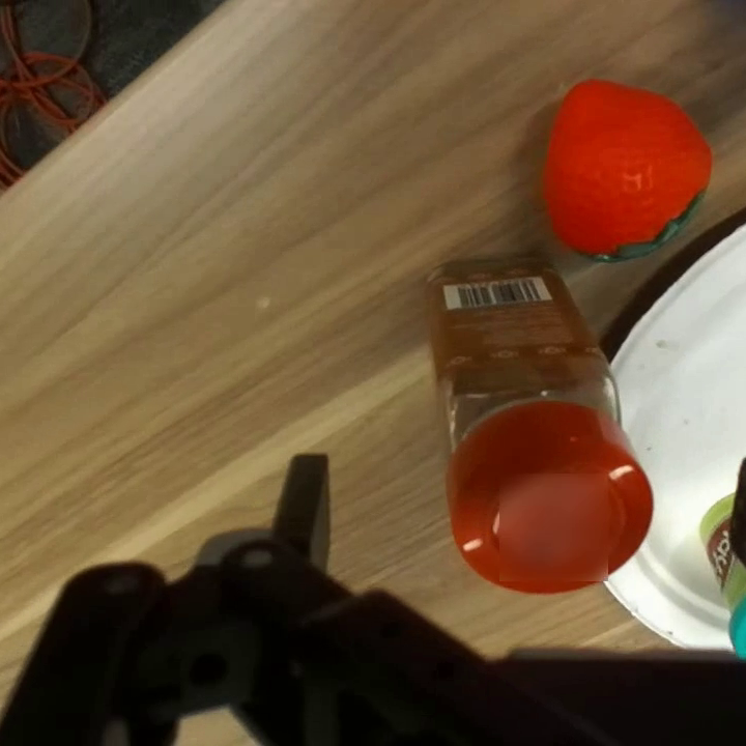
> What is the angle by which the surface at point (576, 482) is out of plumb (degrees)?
87°
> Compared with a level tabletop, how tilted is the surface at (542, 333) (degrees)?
89°
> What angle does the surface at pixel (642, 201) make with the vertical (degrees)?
89°
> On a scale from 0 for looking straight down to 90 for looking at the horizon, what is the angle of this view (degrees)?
29°
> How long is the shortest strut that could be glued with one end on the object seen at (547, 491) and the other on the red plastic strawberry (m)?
0.01 m
